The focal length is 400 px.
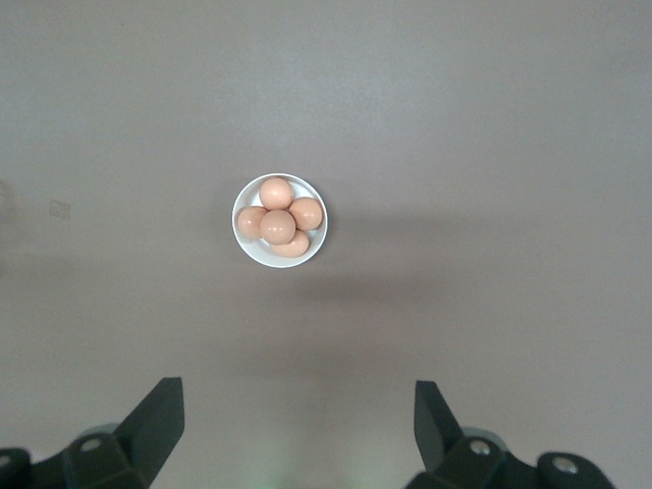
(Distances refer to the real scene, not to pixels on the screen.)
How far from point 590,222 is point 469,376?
27.2cm

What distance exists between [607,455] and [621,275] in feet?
0.953

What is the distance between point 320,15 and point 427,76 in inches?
5.89

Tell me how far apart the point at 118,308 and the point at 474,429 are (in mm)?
558

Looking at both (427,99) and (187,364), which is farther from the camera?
(187,364)

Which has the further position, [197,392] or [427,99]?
[197,392]

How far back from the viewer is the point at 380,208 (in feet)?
1.733

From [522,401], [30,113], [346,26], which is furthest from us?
[522,401]

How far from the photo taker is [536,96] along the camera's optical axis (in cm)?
48.6

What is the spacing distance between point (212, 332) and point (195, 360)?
0.180ft

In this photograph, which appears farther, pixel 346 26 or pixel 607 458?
pixel 607 458

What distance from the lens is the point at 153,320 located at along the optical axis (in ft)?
1.902

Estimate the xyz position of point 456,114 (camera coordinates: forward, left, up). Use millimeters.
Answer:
(495, -161, 166)

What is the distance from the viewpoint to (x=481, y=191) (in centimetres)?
51.7

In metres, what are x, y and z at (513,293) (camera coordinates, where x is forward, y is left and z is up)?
(0.550, -0.259, -0.067)

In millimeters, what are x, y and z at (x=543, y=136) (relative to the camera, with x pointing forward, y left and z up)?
(497, -273, 140)

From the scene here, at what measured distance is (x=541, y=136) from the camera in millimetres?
497

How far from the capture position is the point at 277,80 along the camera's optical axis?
0.493 metres

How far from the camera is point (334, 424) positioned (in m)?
0.611

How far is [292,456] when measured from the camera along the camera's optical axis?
0.625m

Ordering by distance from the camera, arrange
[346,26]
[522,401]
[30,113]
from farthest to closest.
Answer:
[522,401] > [30,113] > [346,26]

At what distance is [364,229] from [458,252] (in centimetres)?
13.4

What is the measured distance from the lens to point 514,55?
47.6 cm
